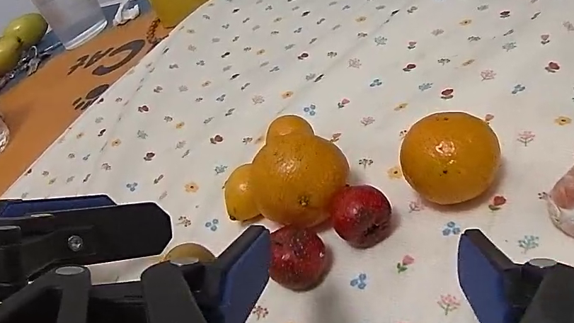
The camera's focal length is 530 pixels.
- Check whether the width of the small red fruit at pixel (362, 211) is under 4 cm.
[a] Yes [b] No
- a
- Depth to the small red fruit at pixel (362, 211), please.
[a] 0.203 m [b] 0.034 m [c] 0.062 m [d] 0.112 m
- a
